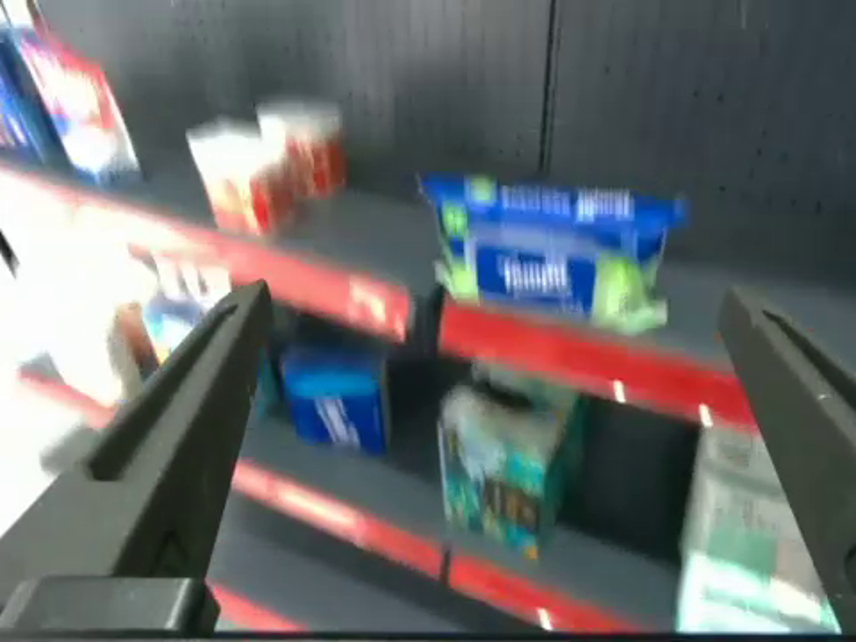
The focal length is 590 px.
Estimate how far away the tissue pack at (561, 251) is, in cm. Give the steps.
True span ≈ 16.6 cm
Opposite edges: (441, 231), (656, 267)
Span in pixels = √((656 - 441)² + (267 - 231)²) = 218 px
Distance = focal length × true span / span in pixels = 590 × 16.6 / 218 = 44.9 cm
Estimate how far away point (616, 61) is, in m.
0.627
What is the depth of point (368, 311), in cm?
52.5
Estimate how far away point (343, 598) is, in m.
1.010
